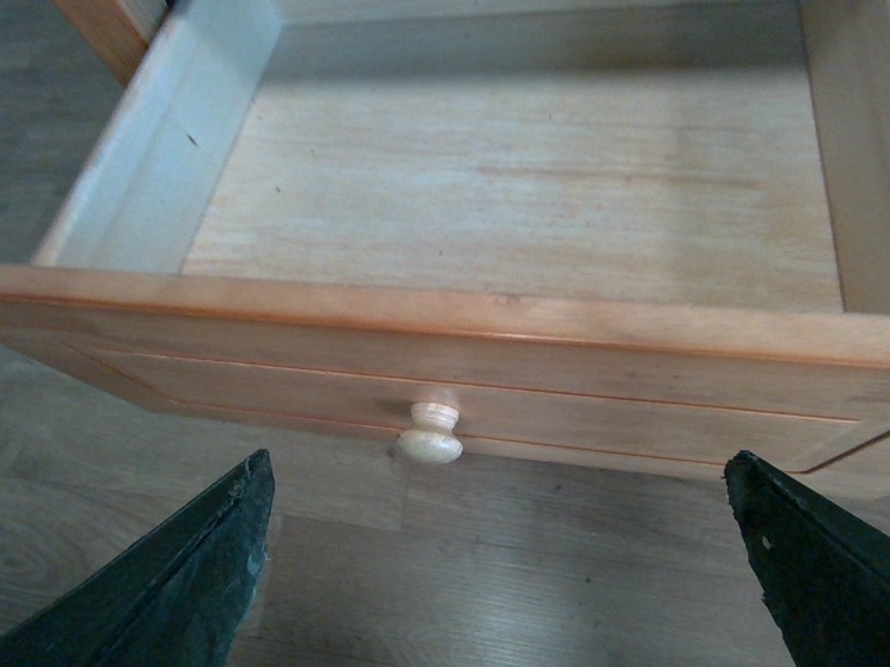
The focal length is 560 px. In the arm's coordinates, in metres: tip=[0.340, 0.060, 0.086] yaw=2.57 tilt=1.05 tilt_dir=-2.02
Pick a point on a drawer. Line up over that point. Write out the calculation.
Drawer: at (626, 334)
Spot straight below the gripper: (551, 613)
Error right in the image ~ 0.032 m
Error up in the image ~ 0.041 m
Image right, in the arm's axes = (cos(yaw), sin(yaw)) = (cos(2.57), sin(2.57)) = (-0.841, 0.541)
Image up, in the arm's axes = (-sin(yaw), cos(yaw)) = (-0.541, -0.841)
Move = error right * image right + error up * image up = 0.032 * (-0.841, 0.541) + 0.041 * (-0.541, -0.841) = (-0.049, -0.017) m
Target = tip + move = (0.340, 0.060) + (-0.049, -0.017) = (0.291, 0.043) m
Distance to move = sqrt((-0.049)**2 + (-0.017)**2) = 0.052 m
Lined up to begin with (within 0.02 m)? 0.052 >= 0.02, so no
